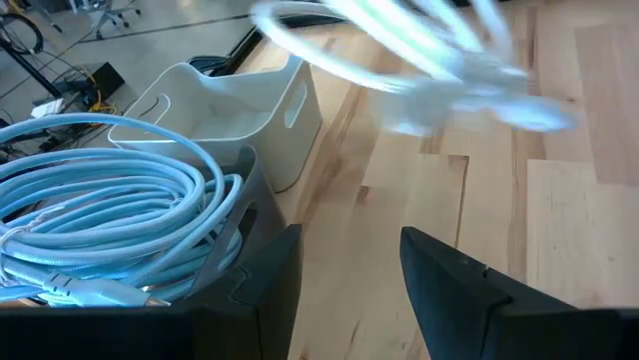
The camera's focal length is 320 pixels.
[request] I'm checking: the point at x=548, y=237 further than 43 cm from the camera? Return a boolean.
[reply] false
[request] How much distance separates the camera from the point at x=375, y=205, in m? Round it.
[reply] 0.28 m
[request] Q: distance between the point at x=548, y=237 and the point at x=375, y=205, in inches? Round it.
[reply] 5 in
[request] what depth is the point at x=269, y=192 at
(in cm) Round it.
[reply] 28 cm
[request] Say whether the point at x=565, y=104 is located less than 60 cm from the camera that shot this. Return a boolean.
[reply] true
